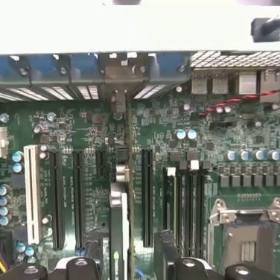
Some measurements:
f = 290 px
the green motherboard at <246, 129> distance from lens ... 11 inches
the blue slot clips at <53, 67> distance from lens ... 6 inches
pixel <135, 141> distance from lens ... 10 inches
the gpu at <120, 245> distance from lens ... 8 inches
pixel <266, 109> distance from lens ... 11 inches
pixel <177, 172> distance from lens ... 10 inches
